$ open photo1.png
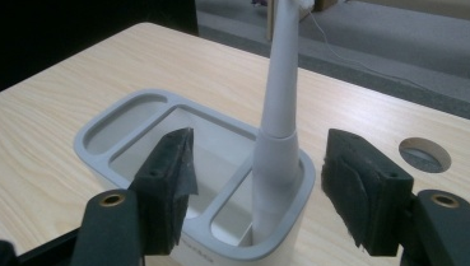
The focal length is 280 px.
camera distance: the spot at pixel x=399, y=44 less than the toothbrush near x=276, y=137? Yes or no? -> No.
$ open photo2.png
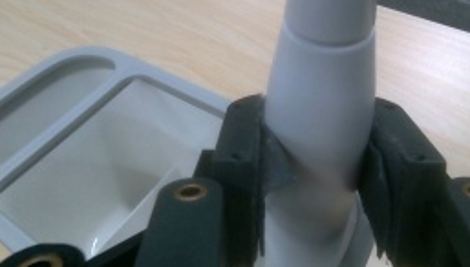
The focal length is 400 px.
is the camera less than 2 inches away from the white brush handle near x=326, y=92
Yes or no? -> No.
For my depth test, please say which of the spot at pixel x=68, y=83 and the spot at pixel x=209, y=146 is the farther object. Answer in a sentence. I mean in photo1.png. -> The spot at pixel x=68, y=83 is the farther one.
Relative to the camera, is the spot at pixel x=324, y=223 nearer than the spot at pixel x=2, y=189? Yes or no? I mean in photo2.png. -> Yes.
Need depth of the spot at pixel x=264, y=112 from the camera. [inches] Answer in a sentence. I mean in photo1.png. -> I'd estimate 4.8 inches.
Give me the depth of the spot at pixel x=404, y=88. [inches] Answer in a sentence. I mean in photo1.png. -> The depth is 55.7 inches.
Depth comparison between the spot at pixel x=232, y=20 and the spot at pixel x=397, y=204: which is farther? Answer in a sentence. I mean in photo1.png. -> The spot at pixel x=232, y=20 is the more distant one.
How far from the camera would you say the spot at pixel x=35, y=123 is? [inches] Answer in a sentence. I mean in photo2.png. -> I'd say 6.8 inches.
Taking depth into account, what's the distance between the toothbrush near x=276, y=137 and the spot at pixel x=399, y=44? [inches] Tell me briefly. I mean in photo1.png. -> Estimated: 77.3 inches.
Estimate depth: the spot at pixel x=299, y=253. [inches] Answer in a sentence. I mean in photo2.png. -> The spot at pixel x=299, y=253 sits about 4.0 inches away.
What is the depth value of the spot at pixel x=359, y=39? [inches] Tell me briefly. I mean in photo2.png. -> Roughly 3.0 inches from the viewpoint.
